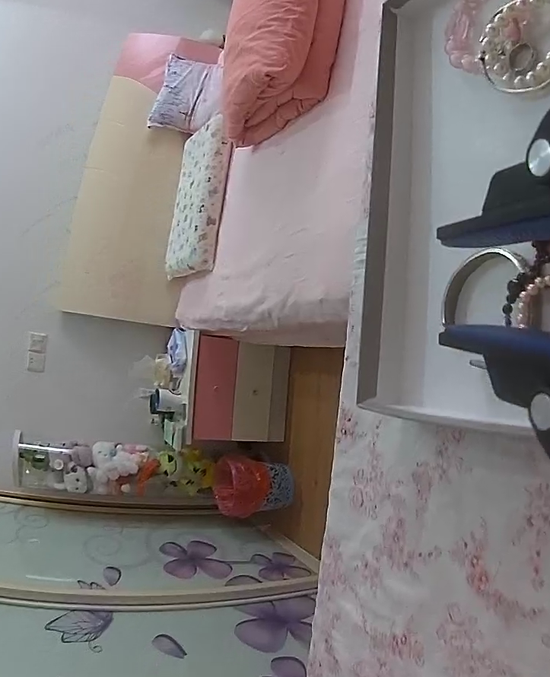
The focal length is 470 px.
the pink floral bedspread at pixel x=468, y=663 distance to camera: 0.21 meters
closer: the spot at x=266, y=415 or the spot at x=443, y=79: The spot at x=443, y=79
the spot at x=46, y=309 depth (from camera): 1.96 meters
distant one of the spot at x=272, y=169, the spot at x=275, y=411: The spot at x=275, y=411
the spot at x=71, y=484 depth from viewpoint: 1.80 meters
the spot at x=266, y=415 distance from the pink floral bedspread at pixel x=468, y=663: 1.80 meters
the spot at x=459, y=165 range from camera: 0.27 meters
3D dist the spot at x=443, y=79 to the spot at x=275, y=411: 1.81 meters
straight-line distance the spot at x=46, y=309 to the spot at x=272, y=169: 1.26 meters
